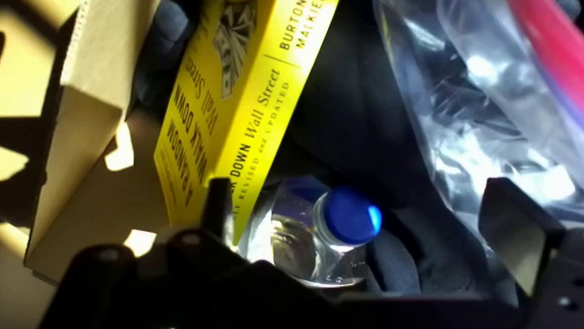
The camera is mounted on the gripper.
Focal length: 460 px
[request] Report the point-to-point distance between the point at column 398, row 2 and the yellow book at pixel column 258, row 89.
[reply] Approx. 3.1 in
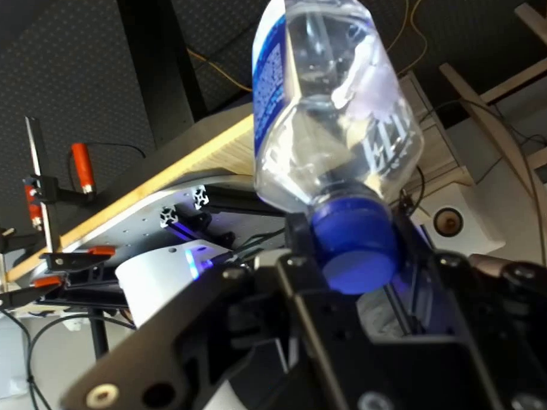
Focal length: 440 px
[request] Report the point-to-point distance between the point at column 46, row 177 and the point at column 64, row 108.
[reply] Approx. 34.7 in
